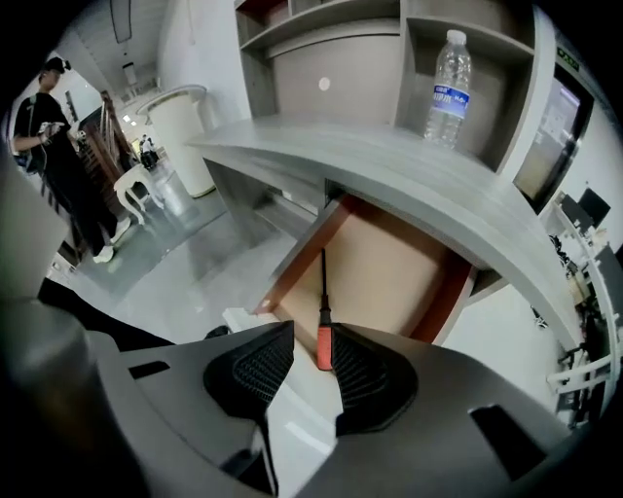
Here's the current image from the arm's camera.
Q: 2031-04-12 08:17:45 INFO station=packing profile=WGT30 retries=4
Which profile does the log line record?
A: WGT30
Q: How far is the open wooden drawer seen at (389, 268) from where the picture was taken (mm)? Digits only.
A: 169
Q: What's the camera depth reading for point (391, 270) (mm)? Digits only.
A: 167
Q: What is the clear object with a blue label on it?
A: It is a plastic water bottle.
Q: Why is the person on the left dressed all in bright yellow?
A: The person isn't in yellow; their clothes are black.
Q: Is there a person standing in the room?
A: Yes, on the left.
Q: Out of point (194, 334) and point (199, 170), which one is the farther away?
A: point (199, 170)
Q: Estimate, in the real 3D scene, the distance from the open wooden drawer seen at (389, 268) to point (194, 334). (Unit: mm) Digits only.
A: 992
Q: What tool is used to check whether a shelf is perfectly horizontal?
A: A spirit level.
